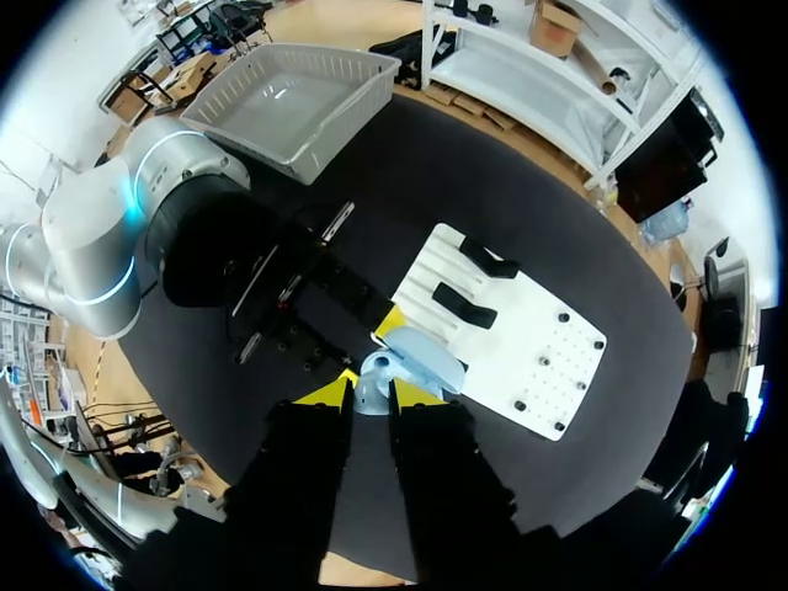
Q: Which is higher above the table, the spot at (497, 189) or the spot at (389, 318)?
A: the spot at (389, 318)
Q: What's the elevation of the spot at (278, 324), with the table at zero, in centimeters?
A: about 14.2 centimetres
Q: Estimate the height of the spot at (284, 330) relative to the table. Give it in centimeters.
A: about 14.2 centimetres
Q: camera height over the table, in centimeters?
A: about 29.2 centimetres
